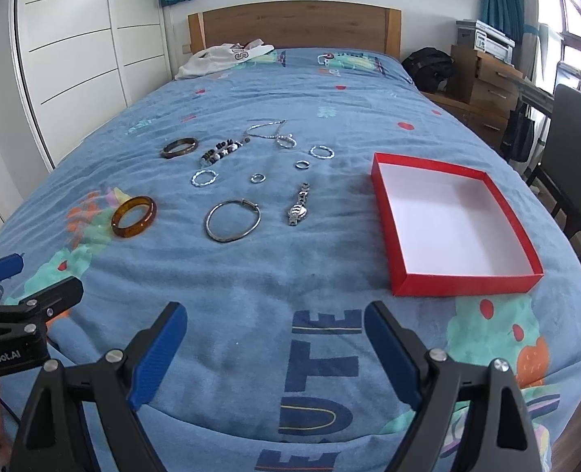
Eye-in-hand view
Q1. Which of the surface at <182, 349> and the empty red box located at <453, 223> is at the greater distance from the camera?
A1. the empty red box located at <453, 223>

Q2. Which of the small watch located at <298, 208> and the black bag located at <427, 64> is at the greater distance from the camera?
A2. the black bag

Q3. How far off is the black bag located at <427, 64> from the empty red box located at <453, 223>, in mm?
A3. approximately 1611 mm

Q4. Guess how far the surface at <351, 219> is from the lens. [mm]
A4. approximately 285 mm

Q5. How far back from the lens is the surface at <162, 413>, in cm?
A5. approximately 14.9 cm

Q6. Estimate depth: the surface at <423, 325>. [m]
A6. approximately 0.197 m

